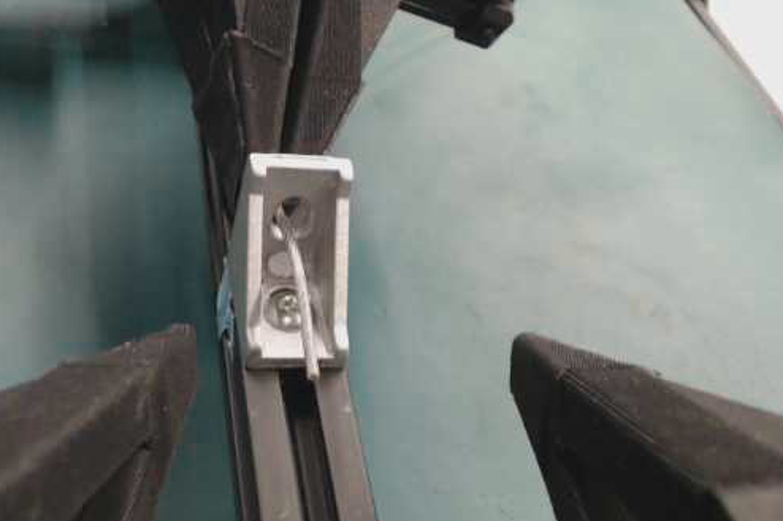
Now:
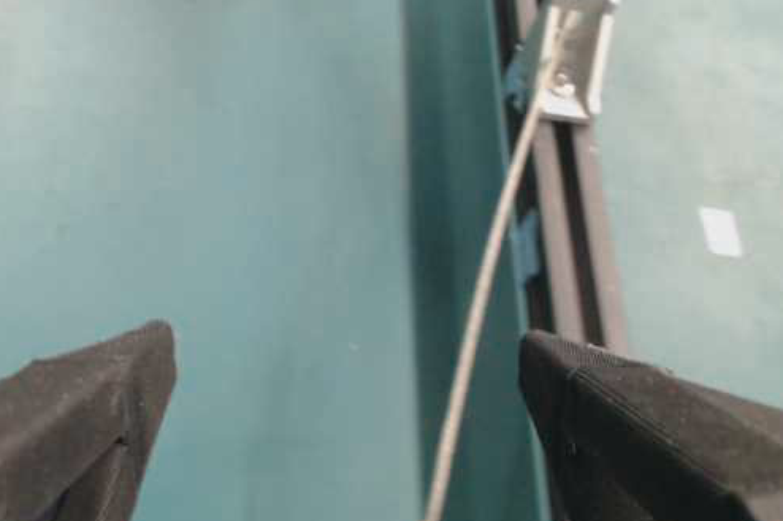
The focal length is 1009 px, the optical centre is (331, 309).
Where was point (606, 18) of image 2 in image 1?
[342, 204]
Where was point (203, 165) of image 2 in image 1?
out of view
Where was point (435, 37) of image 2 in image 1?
[132, 255]
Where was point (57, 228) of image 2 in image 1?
out of view
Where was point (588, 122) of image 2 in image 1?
[336, 364]
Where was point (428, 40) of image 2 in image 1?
[122, 260]
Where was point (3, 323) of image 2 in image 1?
out of view
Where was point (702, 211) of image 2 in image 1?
hidden
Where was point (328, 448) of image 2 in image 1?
out of view
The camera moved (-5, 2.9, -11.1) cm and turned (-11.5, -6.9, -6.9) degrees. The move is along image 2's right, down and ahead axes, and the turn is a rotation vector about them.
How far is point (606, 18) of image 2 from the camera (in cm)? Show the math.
Same point in image 1: (342, 204)
Lens distortion: small
Corrected for the turn = (342, 204) rotated by (11.5, 6.9, 6.9) degrees = (493, 0)
Disparity in x = 493 − 606 = -113 px
Pixels from centre = 493 − 331 = 162 px
Depth = (focal length × move right − pixels from centre × move ahead) ÷ disparity = (1009 × (-5) − 162 × (-11.1)) ÷ (-113) = (-5045 − (-1798.2)) ÷ (-113) = -3246.8 ÷ (-113) = 28.7 cm
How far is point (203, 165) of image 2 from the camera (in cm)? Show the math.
Same point in image 1: out of view, so can't triangulate
Depth ≈ 30.2 cm
